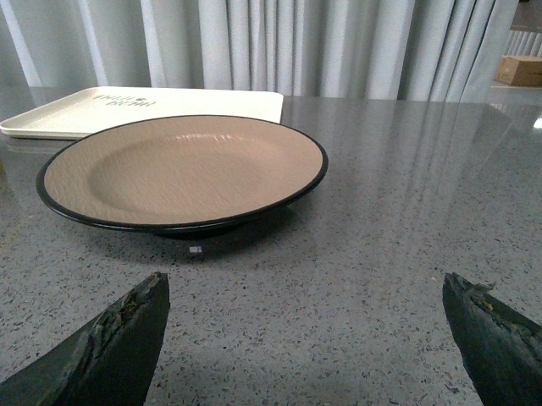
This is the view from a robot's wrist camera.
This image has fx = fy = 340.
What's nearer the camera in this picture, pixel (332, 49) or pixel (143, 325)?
Pixel (143, 325)
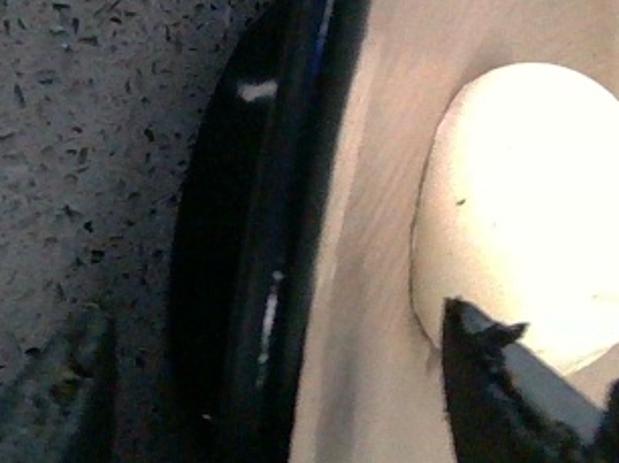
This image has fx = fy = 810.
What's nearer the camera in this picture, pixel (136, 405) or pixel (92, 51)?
Pixel (92, 51)
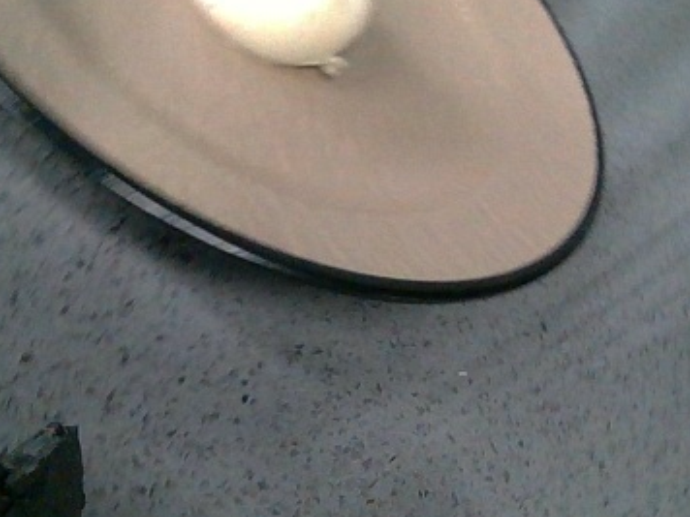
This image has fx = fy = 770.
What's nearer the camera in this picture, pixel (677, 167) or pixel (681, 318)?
Pixel (681, 318)
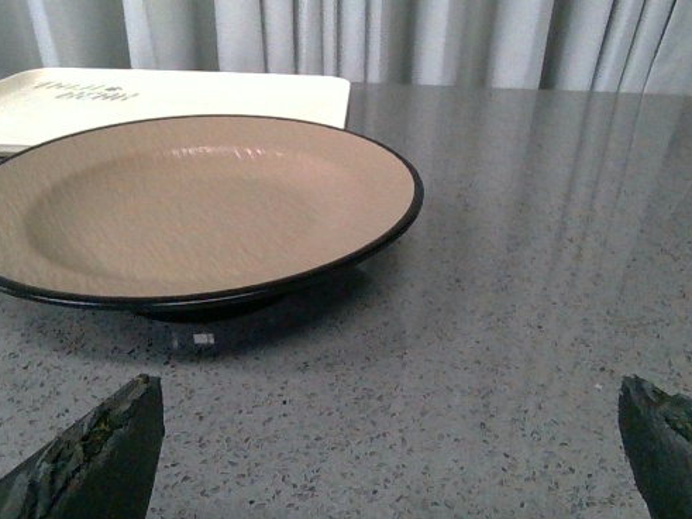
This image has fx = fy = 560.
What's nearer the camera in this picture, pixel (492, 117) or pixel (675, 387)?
Pixel (675, 387)
